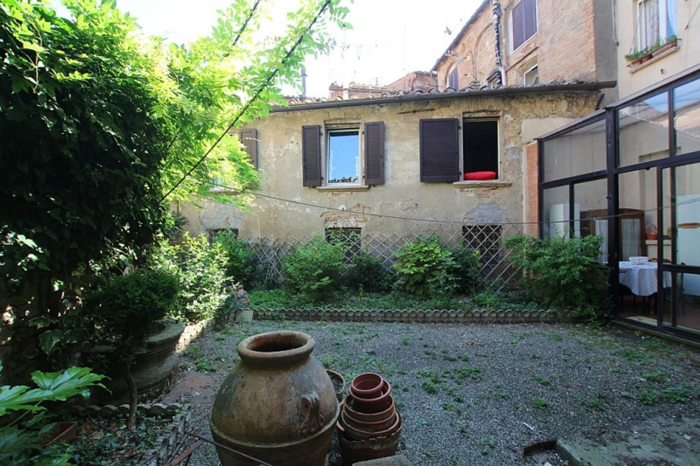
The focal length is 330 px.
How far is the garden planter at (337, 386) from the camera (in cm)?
271.7
